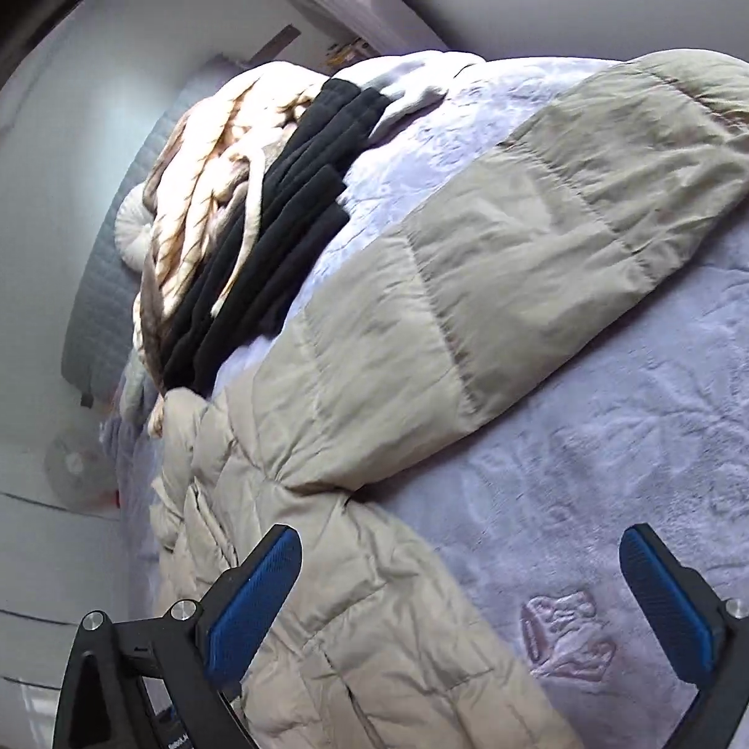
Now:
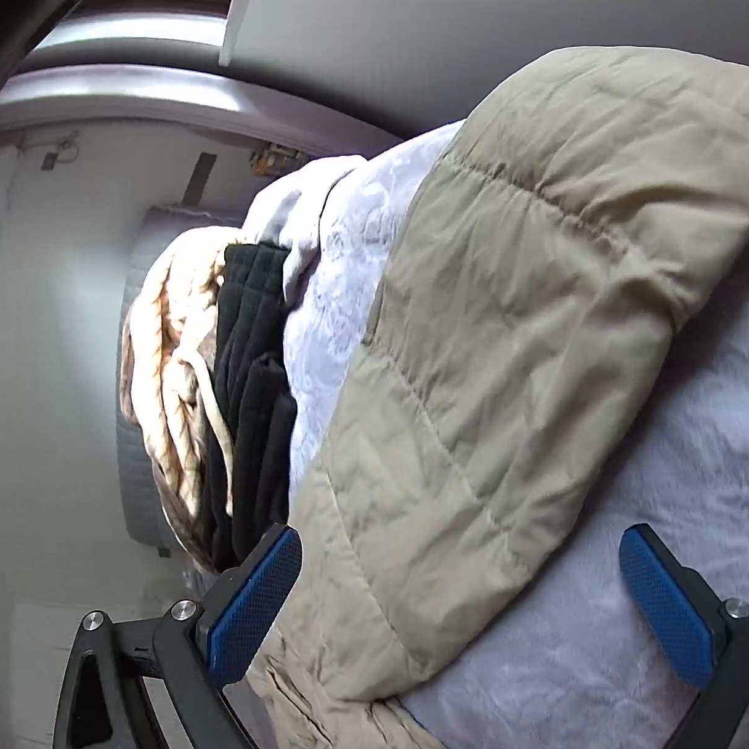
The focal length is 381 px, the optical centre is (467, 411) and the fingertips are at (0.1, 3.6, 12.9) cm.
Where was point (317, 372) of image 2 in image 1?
[404, 180]
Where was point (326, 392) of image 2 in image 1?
[412, 192]
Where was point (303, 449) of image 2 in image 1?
[350, 245]
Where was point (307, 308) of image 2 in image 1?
[400, 142]
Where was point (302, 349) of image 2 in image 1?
[383, 168]
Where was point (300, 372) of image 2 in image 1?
[374, 185]
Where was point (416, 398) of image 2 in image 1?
[557, 177]
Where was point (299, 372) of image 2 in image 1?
[371, 185]
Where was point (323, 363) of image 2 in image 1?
[417, 172]
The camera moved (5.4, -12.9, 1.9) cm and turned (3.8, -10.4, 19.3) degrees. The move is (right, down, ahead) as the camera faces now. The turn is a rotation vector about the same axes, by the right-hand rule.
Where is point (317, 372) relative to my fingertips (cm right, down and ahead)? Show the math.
Same point in image 1: (404, 180)
Lens distortion: too large to triangulate
Depth ≈ 29.9 cm
Right of the camera ≈ -12.5 cm
Down from the camera ≈ -3.2 cm
From the fingertips = (right, down, depth) - fingertips = (-12.5, -3.2, 29.9) - (0.1, 3.6, 12.9) = (-12.6, -6.8, 17.0) cm
Is that point where the fingertips would close? no
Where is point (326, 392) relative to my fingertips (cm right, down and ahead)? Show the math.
Same point in image 1: (412, 192)
Lens distortion: too large to triangulate
Depth ≈ 28.9 cm
Right of the camera ≈ -11.3 cm
Down from the camera ≈ -1.5 cm
From the fingertips = (right, down, depth) - fingertips = (-11.3, -1.5, 28.9) - (0.1, 3.6, 12.9) = (-11.4, -5.1, 16.0) cm
Is that point where the fingertips would close? no
